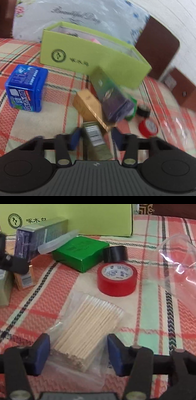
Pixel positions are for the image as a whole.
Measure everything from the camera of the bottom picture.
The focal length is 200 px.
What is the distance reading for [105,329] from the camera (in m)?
0.14

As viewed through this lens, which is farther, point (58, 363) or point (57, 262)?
point (57, 262)

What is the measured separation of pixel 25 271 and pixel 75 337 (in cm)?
10.6

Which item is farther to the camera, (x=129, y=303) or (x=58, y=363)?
(x=129, y=303)

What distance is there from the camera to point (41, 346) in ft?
0.34

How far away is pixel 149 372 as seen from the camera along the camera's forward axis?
75mm

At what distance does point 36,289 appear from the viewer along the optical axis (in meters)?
0.23

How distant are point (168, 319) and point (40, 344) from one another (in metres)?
0.13

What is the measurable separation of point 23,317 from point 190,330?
17.0 centimetres

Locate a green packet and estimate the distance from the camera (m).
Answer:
(80,253), 0.259 m

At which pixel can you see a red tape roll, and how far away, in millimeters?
[117,279], 214 millimeters

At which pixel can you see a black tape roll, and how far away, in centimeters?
[117, 253], 24.0 centimeters

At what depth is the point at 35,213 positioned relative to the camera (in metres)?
0.33

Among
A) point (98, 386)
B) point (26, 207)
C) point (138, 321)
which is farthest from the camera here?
point (26, 207)

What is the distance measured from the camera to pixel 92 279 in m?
0.24

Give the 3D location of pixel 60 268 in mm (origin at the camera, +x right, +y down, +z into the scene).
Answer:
(-52, -45, 265)

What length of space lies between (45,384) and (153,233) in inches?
12.44

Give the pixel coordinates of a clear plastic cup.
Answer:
(193, 275)

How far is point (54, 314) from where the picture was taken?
0.20 metres

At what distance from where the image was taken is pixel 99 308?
0.15 meters

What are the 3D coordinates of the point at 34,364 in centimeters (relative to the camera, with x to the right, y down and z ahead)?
(-2.9, 3.0, 8.7)
